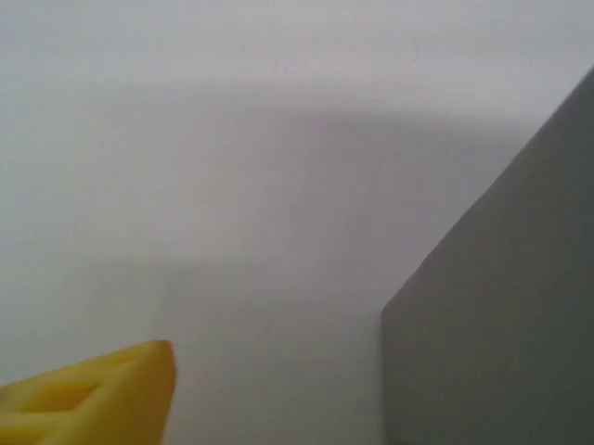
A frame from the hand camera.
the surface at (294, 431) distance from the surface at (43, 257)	10.7 centimeters
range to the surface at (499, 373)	5.6 centimeters
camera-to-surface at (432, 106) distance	16.9 centimeters
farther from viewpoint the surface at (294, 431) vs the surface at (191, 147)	the surface at (191, 147)
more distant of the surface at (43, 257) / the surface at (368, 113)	the surface at (368, 113)
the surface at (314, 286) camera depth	12.8 centimeters
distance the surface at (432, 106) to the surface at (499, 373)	14.1 centimeters
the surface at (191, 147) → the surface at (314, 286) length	7.9 centimeters
